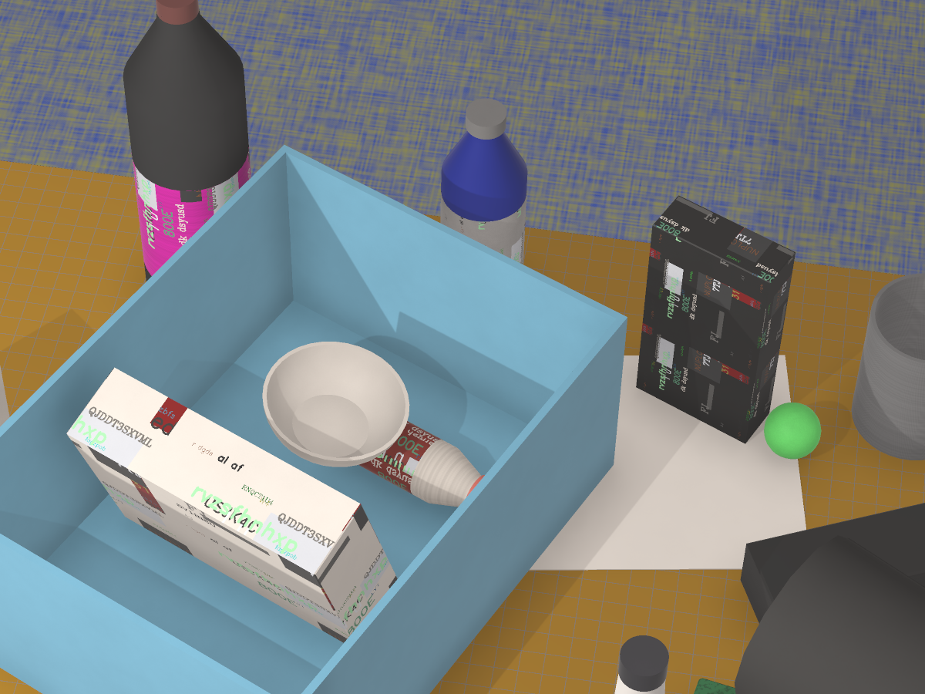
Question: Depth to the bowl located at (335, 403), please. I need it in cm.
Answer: From the lens, the bowl located at (335, 403) is about 198 cm away.

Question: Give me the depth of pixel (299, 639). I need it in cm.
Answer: Along the camera's viewing axis, pixel (299, 639) is 190 cm out.

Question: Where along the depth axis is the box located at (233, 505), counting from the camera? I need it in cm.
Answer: The scene depth at the box located at (233, 505) is 179 cm.

